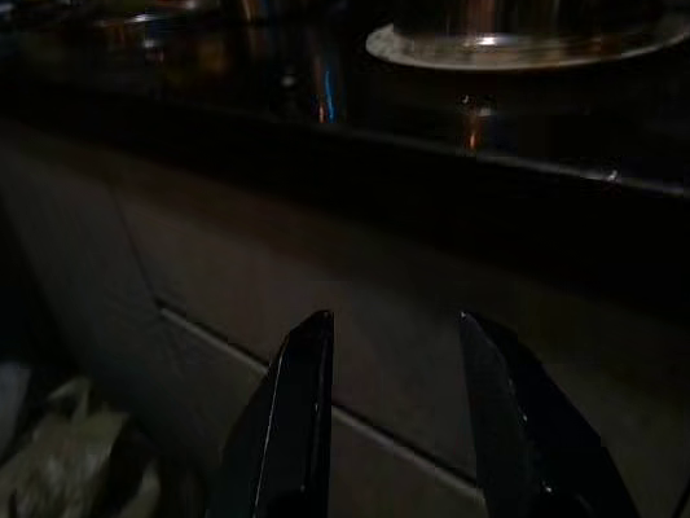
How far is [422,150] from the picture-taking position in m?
0.205

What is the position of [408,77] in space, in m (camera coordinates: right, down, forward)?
(0.034, -0.097, 0.276)

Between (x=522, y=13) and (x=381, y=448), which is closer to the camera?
(x=522, y=13)

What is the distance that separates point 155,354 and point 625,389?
553 mm

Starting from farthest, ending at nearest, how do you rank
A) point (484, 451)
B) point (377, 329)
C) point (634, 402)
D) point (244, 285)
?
point (244, 285) > point (377, 329) > point (634, 402) > point (484, 451)

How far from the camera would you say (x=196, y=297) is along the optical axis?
1.621 feet

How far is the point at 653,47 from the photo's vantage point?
24.4cm

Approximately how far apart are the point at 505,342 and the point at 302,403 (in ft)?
0.130

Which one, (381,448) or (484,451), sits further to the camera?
(381,448)

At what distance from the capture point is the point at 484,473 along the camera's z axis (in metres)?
0.086

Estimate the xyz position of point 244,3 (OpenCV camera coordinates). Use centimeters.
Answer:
(-10.4, -26.3, 53.5)

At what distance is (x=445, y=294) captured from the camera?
267 mm

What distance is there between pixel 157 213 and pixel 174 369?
247 millimetres

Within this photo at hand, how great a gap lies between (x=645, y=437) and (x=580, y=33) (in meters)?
0.192

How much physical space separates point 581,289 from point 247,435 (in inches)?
6.77

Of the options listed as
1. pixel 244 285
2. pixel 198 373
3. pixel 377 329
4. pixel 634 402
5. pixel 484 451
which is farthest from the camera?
pixel 198 373

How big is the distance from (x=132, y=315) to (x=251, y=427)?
0.611 meters

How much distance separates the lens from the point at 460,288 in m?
0.257

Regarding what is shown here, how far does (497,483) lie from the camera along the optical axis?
0.080m

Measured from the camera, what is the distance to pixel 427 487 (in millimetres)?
377

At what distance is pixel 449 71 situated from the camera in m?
0.273

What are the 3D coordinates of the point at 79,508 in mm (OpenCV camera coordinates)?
(-310, 291, 618)

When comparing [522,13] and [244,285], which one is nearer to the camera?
[522,13]
